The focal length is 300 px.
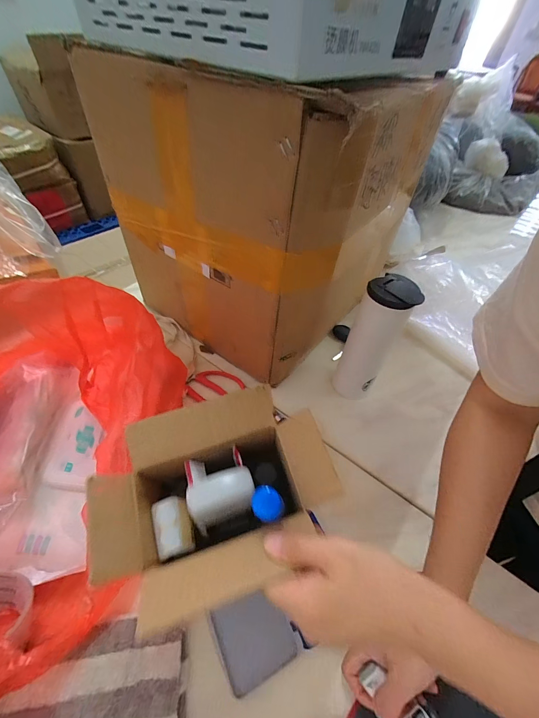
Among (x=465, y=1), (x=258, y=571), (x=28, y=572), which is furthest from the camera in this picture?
(x=465, y=1)

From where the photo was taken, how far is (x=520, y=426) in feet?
1.00

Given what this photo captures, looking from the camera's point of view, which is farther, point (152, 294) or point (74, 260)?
point (74, 260)

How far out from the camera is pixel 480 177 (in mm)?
1147

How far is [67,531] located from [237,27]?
52.7 centimetres

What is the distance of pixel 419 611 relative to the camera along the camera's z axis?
189 mm

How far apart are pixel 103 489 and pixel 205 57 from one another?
1.308ft

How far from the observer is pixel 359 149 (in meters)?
0.28

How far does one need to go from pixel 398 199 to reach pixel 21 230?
729 millimetres

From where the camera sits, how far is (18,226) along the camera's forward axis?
24.30 inches

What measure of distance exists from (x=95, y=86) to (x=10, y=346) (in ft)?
1.18

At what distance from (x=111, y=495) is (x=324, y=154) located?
358 mm

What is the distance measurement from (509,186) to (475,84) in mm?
578

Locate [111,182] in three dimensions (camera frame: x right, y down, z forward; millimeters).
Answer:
(-240, -269, 454)

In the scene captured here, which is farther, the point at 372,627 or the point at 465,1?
the point at 465,1

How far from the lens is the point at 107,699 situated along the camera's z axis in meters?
0.28

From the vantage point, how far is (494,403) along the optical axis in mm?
312

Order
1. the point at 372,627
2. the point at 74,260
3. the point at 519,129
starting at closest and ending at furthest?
the point at 372,627 → the point at 74,260 → the point at 519,129

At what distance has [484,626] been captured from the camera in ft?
0.59

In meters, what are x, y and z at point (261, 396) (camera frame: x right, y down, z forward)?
(-0.009, 0.038, 0.306)

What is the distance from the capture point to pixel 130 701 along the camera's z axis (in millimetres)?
276

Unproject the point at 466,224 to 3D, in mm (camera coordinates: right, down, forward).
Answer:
(707, -485, 1072)

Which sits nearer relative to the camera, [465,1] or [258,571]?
[258,571]
